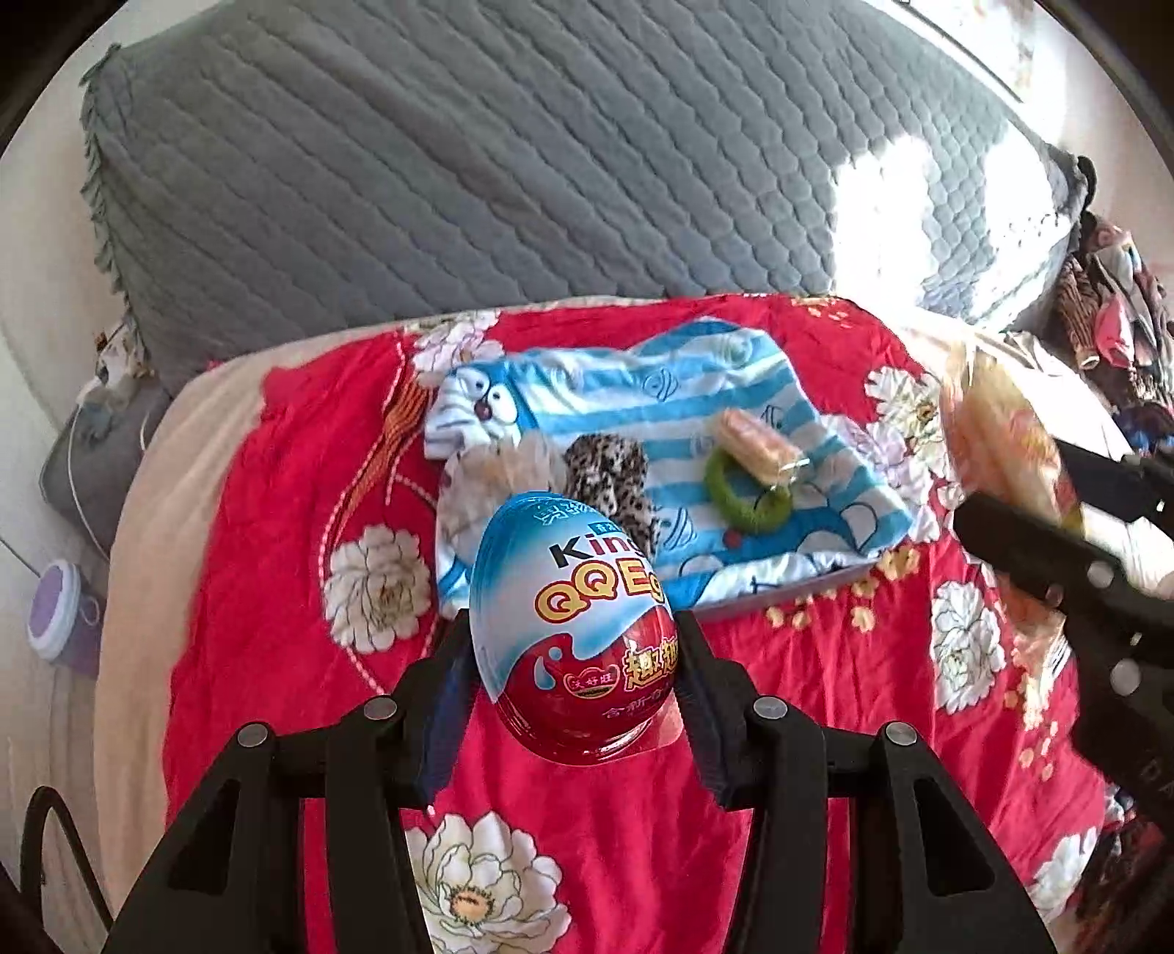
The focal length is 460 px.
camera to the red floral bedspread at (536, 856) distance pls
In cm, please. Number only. 21.5
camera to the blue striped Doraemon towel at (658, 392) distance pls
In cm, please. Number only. 40.4
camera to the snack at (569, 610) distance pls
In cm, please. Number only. 9.1
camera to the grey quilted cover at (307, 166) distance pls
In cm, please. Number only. 34.4
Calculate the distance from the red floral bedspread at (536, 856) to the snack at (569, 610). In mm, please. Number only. 230
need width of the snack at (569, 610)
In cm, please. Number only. 4.5
